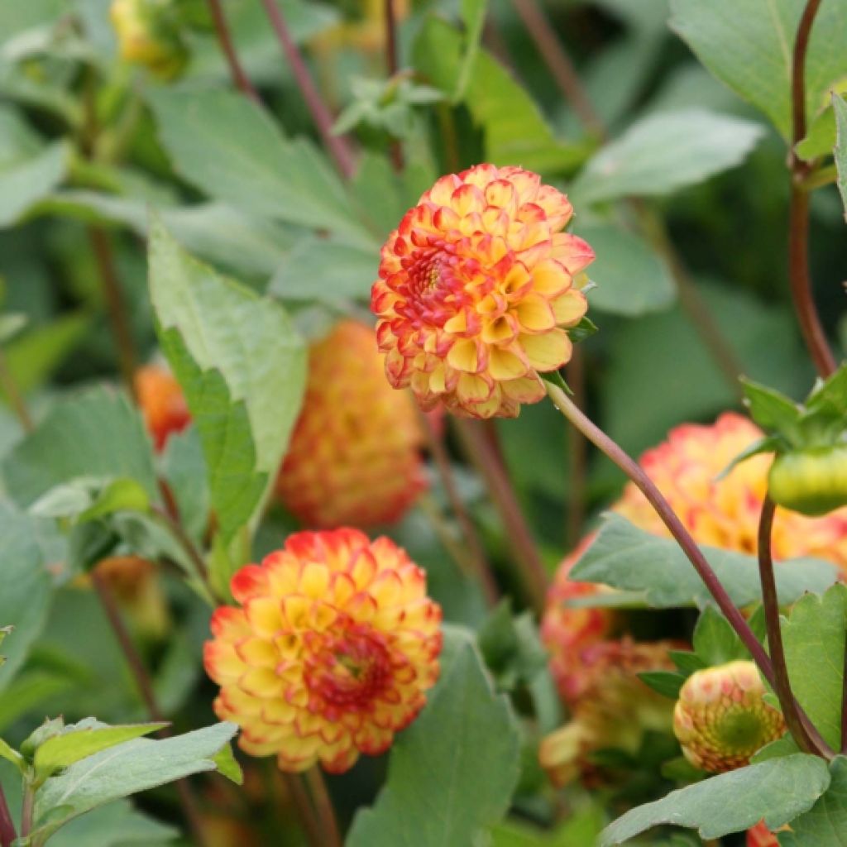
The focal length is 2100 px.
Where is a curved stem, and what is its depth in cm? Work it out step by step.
Position in the image: (667, 519)
Edge pixels: (547, 382), (773, 677)
Span in the image = √((773 − 547)² + (677 − 382)²) = 372 px
Real span ≈ 7.4 cm
Distance from the camera = focal length × real span / span in the image = 2100 × 7.4 / 372 = 41.8 cm
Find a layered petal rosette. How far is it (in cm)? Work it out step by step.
Position in the image: (481, 291)
Edge pixels: (447, 407), (515, 168)
Span in the image = √((515 − 447)² + (407 − 168)²) = 248 px
Real span ≈ 5.0 cm
Distance from the camera = focal length × real span / span in the image = 2100 × 5.0 / 248 = 42.3 cm
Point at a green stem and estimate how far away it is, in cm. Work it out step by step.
Position in the image: (776, 646)
Edge pixels: (766, 496), (804, 750)
Span in the image = √((804 − 766)² + (750 − 496)²) = 257 px
Real span ≈ 5.2 cm
Distance from the camera = focal length × real span / span in the image = 2100 × 5.2 / 257 = 42.5 cm
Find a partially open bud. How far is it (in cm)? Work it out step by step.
Position in the image: (724, 716)
Edge pixels: (701, 768), (750, 662)
Span in the image = √((750 − 701)² + (768 − 662)²) = 117 px
Real span ≈ 2.5 cm
Distance from the camera = focal length × real span / span in the image = 2100 × 2.5 / 117 = 44.9 cm
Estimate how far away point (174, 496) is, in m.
0.56
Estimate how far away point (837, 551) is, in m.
0.52
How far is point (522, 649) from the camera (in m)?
0.54
